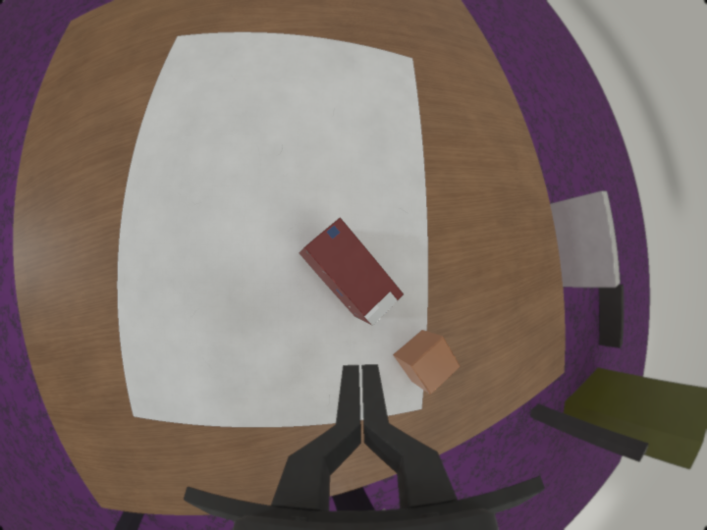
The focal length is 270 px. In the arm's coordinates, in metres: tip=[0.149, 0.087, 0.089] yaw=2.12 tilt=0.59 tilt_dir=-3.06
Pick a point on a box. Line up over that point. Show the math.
Box: pixel (352, 272)
Where the gripper would land: (318, 328)
Error right in the image ≈ 0.019 m
Error up in the image ≈ 0.048 m
Image right, in the arm's axes = (cos(yaw), sin(yaw)) = (cos(2.12), sin(2.12)) = (-0.522, 0.853)
Image up, in the arm's axes = (-sin(yaw), cos(yaw)) = (-0.853, -0.522)
Move = error right * image right + error up * image up = 0.019 * (-0.522, 0.853) + 0.048 * (-0.853, -0.522) = (-0.051, -0.009) m
Target = tip + move = (0.149, 0.087) + (-0.051, -0.009) = (0.098, 0.078) m
Distance to move = sqrt((-0.051)^2 + (-0.009)^2) = 0.052 m
Lined up before moving (within 0.02 m)? 0.052 >= 0.02, so no
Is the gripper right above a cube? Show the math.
Cube: pixel (427, 360)
Where the gripper would land: (318, 328)
Error right in the image ≈ 0.088 m
Error up in the image ≈ -0.031 m
Image right, in the arm's axes = (cos(yaw), sin(yaw)) = (cos(2.12), sin(2.12)) = (-0.522, 0.853)
Image up, in the arm's axes = (-sin(yaw), cos(yaw)) = (-0.853, -0.522)
Move = error right * image right + error up * image up = 0.088 * (-0.522, 0.853) + (-0.031) * (-0.853, -0.522) = (-0.019, 0.091) m
Target = tip + move = (0.149, 0.087) + (-0.019, 0.091) = (0.130, 0.178) m
Distance to move = sqrt((-0.019)^2 + 0.091^2) = 0.093 m
Lined up (within 0.02 m)? 0.093 >= 0.02, so no
